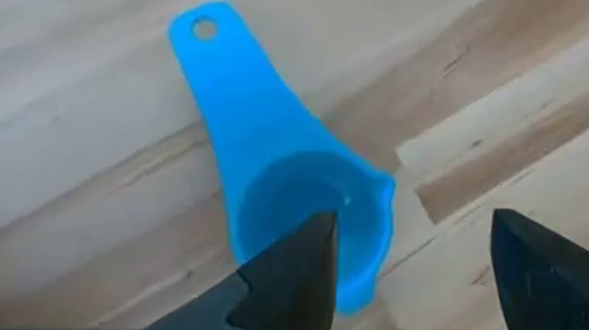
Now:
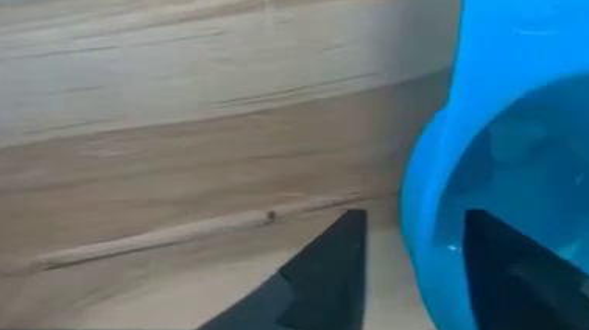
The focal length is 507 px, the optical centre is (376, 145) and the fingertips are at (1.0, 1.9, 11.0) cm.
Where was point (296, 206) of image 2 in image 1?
[197, 263]
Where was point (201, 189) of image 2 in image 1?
[149, 270]
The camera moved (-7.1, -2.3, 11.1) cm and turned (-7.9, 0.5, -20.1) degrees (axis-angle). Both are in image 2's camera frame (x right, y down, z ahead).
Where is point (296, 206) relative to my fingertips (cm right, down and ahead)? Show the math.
In image 1: (197, 263)
Lens distortion: small
Without the rotation = (197, 263) rotated by (7.9, -0.5, 20.1) degrees = (177, 125)
Shift in x = 177 - 296 = -119 px
Pixels from centre = 177 - 376 = -199 px
Depth = (focal length * move right - pixels from centre * move ahead) / shift = (507 * (-7.1) - (-199) * 11.1) / (-119) = (-3599.7 - (-2208.9)) / (-119) = -1390.8 / (-119) = 11.7 cm
Right of the camera = (x - centre x) * depth / focal length = (296 - 376) * 11.7 / 507 = -1.8 cm
Down from the camera = (y - centre y) * depth / focal length = (206 - 145) * 11.7 / 507 = 1.4 cm
Offset = (right, down, depth) - fingertips = (-1.8, 1.4, 11.7) - (1.0, 1.9, 11.0) = (-2.8, -0.5, 0.7) cm
Between the fingers? maybe
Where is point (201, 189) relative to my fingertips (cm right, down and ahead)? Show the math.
In image 1: (149, 270)
Lens distortion: small
Without the rotation = (149, 270) rotated by (7.9, -0.5, 20.1) degrees = (130, 115)
Shift in y = 115 - 189 = -74 px
Pixels from centre = 115 - 145 = -30 px
Depth = (focal length * move down - pixels from centre * move ahead) / shift = (507 * (-2.3) - (-30) * 11.1) / (-74) = (-1166.1 - (-333)) / (-74) = -833.1 / (-74) = 11.3 cm
Right of the camera = (x - centre x) * depth / focal length = (201 - 376) * 11.3 / 507 = -3.9 cm
Down from the camera = (y - centre y) * depth / focal length = (189 - 145) * 11.3 / 507 = 1.0 cm
Offset = (right, down, depth) - fingertips = (-3.9, 1.0, 11.3) - (1.0, 1.9, 11.0) = (-4.9, -0.9, 0.3) cm
Between the fingers? maybe
